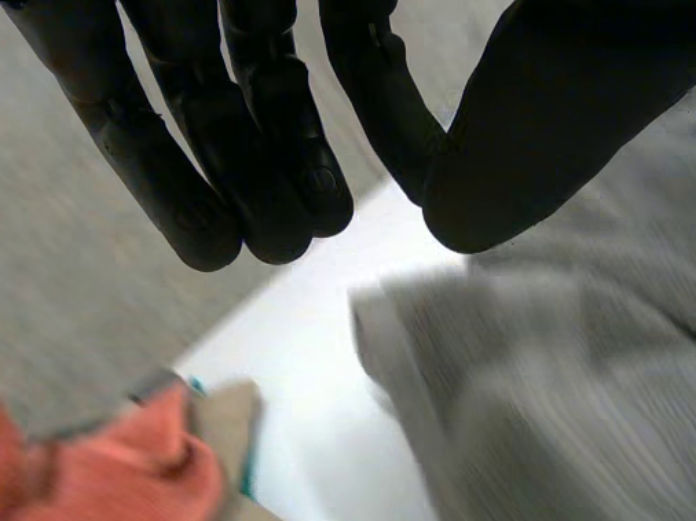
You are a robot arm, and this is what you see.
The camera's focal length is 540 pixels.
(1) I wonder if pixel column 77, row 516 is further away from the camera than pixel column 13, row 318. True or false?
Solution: False
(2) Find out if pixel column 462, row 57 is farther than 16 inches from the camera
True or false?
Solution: True
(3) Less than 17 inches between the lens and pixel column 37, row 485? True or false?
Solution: True
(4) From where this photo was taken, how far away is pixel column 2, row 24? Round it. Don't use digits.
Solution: Twenty-one inches
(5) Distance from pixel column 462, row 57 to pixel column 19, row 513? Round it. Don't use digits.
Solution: Twenty-seven inches
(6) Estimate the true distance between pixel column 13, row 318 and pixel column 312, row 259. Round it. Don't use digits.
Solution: Fourteen inches
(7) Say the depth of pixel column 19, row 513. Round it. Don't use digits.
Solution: Eleven inches
